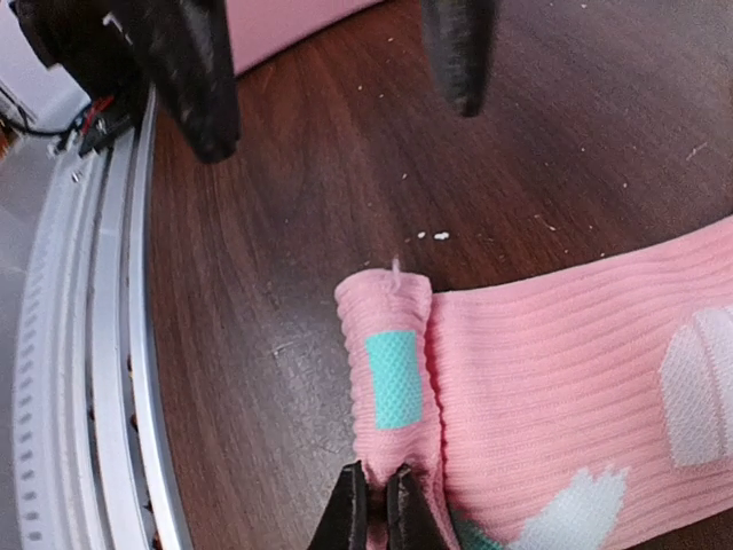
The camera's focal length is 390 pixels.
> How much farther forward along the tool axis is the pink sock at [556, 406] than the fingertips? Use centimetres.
0.9
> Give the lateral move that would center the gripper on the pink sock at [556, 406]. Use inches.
right: 1.9
